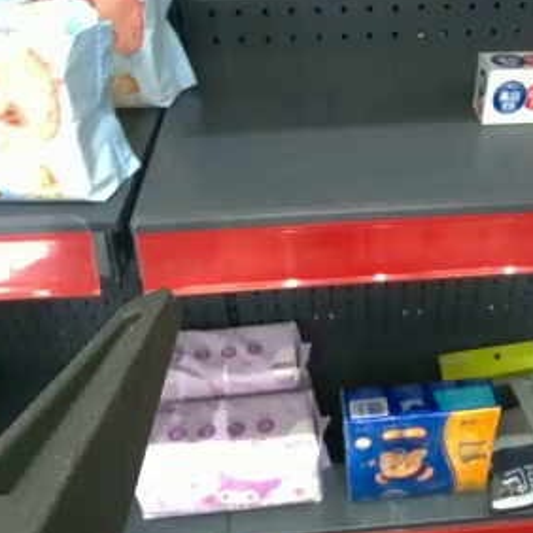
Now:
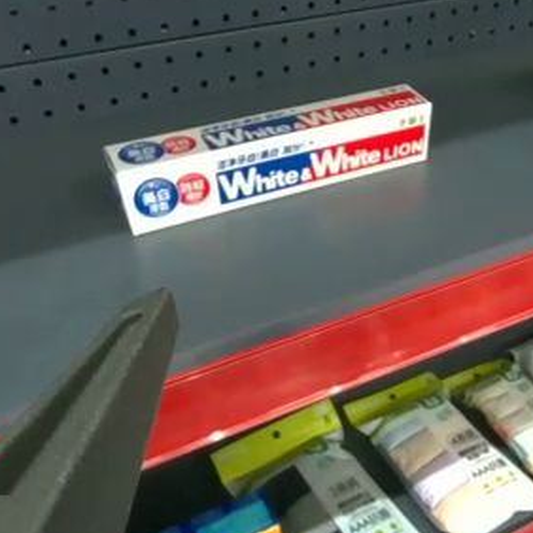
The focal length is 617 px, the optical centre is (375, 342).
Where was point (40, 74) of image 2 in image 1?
[424, 2]
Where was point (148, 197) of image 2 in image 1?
[504, 95]
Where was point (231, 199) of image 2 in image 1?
out of view
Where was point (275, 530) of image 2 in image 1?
[496, 410]
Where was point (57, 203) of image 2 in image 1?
[423, 95]
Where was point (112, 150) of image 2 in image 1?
[486, 55]
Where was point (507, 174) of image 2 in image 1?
out of view
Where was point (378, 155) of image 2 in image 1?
out of view
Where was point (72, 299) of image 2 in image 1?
[438, 154]
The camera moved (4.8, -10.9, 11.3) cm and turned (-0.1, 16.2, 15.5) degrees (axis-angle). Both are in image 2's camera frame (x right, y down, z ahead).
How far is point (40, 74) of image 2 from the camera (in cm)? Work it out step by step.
Same point in image 1: (424, 2)
Lens distortion: too large to triangulate
Depth ≈ 47.0 cm
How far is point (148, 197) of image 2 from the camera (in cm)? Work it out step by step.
Same point in image 1: (504, 95)
Lens distortion: small
Without the rotation = (504, 95) rotated by (0.1, -16.2, -15.5) degrees = (259, 93)
Parallax in x = 259 − 148 = 111 px
Pixels from centre = 259 − 375 = -116 px
Depth = (focal length × move right − pixels from centre × move ahead) ÷ parallax = (617 × 4.8 − (-116) × 11.3) ÷ 111 = (2961.6 − (-1310.8)) ÷ 111 = 4272.4 ÷ 111 = 38.5 cm
